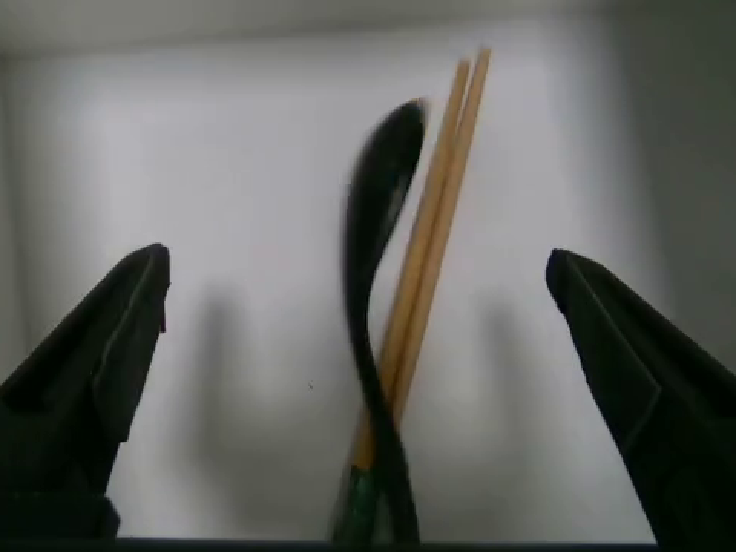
**Question:** For this image, determine the depth of the black spoon at (x=361, y=292). Roughly is fine.
**Answer:** 184 mm.

**Question:** What's farther from the viewpoint: point (x=2, y=445) or point (x=108, y=223)?
**Answer:** Point (x=108, y=223).

**Question:** From this vantage point, how far off is point (x=393, y=152)? Roughly is fine.
**Answer:** 186 mm.

**Question:** How far does point (x=512, y=529) lie from the point of view of this shot? Roughly is fine.
**Answer:** 190 mm.

**Question:** How far away from the viewer does point (x=390, y=466) sit? Roughly is fine.
**Answer:** 180 mm.

